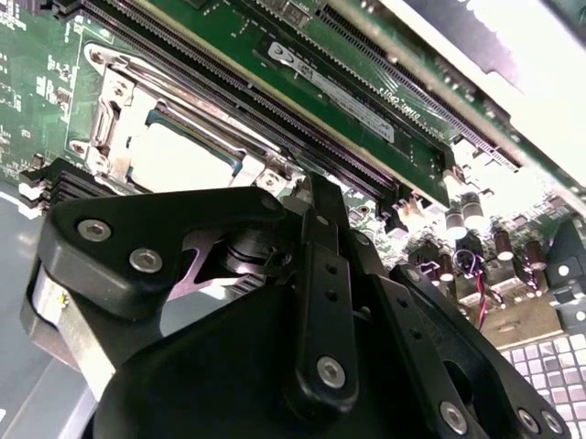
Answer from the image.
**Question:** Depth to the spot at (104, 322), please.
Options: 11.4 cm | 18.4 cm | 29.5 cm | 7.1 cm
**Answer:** 7.1 cm

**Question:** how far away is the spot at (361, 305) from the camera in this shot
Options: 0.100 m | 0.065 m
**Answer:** 0.100 m

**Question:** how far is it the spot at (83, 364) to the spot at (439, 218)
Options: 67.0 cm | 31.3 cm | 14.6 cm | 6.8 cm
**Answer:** 14.6 cm

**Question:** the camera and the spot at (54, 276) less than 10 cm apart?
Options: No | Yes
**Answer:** Yes

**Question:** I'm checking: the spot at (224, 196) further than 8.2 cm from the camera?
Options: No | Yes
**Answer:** Yes

